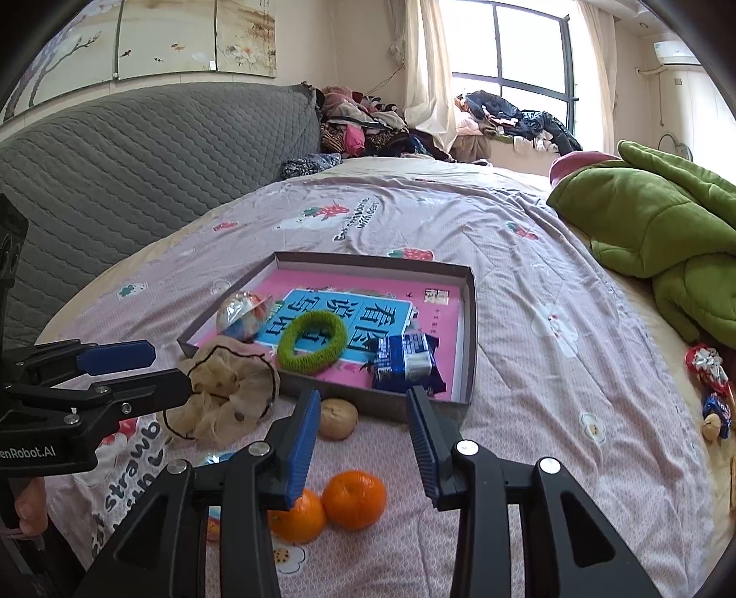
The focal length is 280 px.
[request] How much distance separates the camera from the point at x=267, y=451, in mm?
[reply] 76 mm
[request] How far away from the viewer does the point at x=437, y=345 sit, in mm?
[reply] 263 mm
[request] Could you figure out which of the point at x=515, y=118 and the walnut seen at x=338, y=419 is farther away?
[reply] the point at x=515, y=118
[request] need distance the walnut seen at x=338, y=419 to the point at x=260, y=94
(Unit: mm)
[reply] 1557 mm
